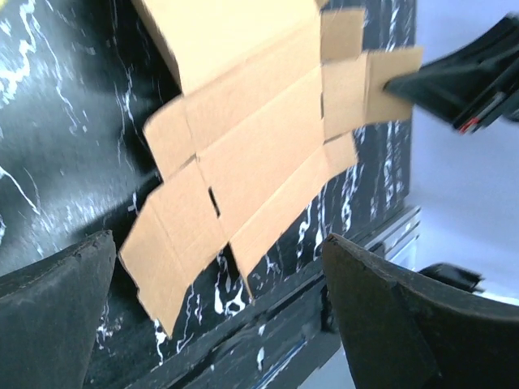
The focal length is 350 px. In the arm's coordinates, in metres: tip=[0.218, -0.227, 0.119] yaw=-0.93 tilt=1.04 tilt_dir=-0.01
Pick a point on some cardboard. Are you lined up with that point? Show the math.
Cardboard: pixel (280, 80)
Spot straight below the gripper: (96, 210)
Gap right in the image ≈ 0.163 m
Gap up in the image ≈ 0.101 m
Image right, in the arm's axes = (cos(yaw), sin(yaw)) = (cos(-0.93), sin(-0.93)) = (0.598, -0.802)
Image up, in the arm's axes = (-sin(yaw), cos(yaw)) = (0.802, 0.598)
Move = gap right * image right + gap up * image up = 0.163 * (0.598, -0.802) + 0.101 * (0.802, 0.598) = (0.178, -0.070) m
Goal = tip + move = (0.218, -0.227) + (0.178, -0.070) = (0.396, -0.297) m
Distance to move = sqrt(0.178^2 + (-0.070)^2) = 0.191 m
Lined up (within 0.02 m)? 0.191 >= 0.02, so no
